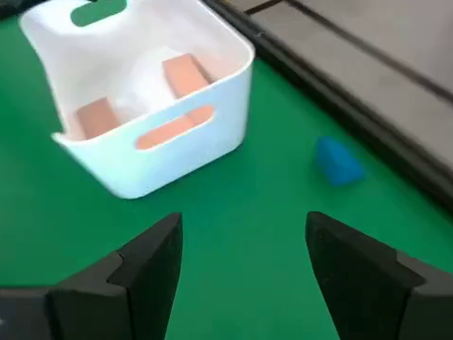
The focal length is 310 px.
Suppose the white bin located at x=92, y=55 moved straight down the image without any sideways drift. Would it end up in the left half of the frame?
yes
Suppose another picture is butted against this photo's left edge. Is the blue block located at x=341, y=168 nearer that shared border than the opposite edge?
no
